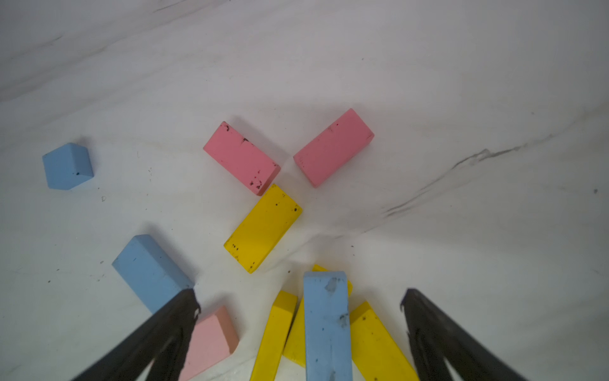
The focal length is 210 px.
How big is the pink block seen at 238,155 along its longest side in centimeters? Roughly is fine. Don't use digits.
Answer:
Six centimetres.
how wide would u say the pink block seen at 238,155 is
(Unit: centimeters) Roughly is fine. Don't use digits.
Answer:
Three centimetres.
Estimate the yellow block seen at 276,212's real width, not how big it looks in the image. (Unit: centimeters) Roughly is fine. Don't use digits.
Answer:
Three centimetres.
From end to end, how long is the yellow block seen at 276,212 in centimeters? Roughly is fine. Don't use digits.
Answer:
Six centimetres.
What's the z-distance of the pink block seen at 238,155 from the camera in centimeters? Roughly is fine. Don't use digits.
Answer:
Eighteen centimetres.
